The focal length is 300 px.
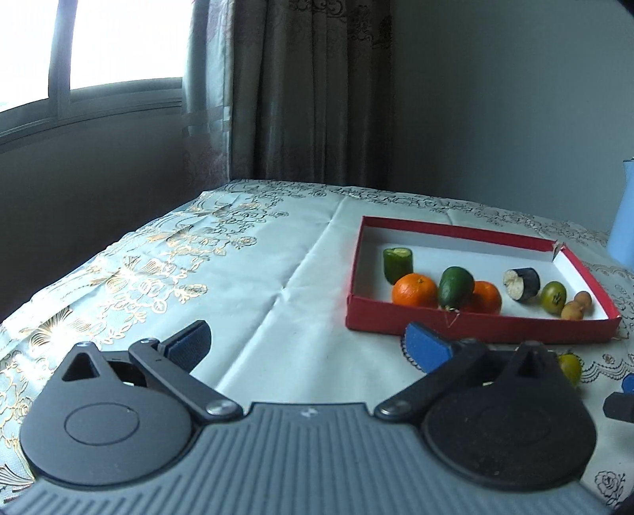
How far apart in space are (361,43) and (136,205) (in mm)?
1017

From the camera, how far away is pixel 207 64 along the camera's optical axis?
2.042 feet

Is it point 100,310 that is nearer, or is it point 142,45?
point 100,310

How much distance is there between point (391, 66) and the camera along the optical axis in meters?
1.101

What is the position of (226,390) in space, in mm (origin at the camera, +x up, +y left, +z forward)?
(-93, 56, 179)

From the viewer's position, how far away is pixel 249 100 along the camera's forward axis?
26.34 inches

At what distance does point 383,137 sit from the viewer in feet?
4.055

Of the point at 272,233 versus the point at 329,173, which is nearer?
the point at 272,233

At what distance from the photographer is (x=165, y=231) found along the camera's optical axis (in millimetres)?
412

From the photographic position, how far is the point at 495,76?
0.853 meters

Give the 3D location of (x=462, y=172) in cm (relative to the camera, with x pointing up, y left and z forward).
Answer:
(33.3, -64.4, 109.7)

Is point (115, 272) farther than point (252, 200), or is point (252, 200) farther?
point (252, 200)

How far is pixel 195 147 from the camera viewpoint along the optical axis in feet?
2.350

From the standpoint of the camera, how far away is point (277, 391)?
0.182 m

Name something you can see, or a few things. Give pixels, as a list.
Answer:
- bright window [119, 40]

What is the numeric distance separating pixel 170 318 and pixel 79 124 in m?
0.658

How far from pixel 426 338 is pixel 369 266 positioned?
216 mm

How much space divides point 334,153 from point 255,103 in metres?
0.363
